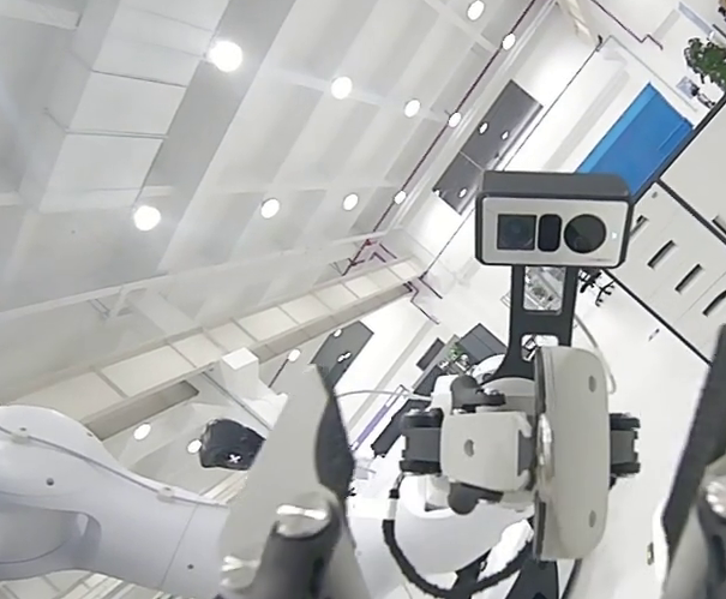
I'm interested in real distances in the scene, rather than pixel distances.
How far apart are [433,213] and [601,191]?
19.348 feet

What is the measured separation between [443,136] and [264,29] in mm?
2548

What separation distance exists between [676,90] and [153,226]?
15.931 ft

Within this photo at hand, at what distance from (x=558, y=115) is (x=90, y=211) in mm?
4296

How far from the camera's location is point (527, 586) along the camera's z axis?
209.7 cm

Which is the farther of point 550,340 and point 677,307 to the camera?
point 677,307

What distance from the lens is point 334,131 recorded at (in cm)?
547.0

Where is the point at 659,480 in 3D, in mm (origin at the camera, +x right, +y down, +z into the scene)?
(1244, 746, 2179)

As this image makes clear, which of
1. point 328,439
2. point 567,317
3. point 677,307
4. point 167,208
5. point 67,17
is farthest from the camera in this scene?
point 167,208

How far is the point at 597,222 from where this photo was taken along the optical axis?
0.230 metres

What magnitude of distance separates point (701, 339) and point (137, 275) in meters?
4.156

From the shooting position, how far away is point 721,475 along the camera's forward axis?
2.81 inches

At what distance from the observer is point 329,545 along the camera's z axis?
85 millimetres

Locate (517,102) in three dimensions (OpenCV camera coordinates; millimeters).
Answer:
(1621, -2063, 5968)

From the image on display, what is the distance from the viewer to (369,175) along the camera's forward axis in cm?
616.5

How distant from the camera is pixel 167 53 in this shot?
3.741 metres

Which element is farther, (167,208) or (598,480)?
(167,208)

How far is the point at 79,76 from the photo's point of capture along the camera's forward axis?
3.516 metres

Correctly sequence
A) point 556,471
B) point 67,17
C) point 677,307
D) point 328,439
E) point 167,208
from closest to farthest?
1. point 328,439
2. point 556,471
3. point 677,307
4. point 67,17
5. point 167,208

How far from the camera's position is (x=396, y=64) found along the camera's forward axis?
5.498 m

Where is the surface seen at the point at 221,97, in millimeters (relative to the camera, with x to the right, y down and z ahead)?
(-920, -1372, 4285)

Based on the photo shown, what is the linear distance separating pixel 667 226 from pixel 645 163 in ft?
1.180

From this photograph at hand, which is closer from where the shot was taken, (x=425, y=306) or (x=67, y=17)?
(x=67, y=17)
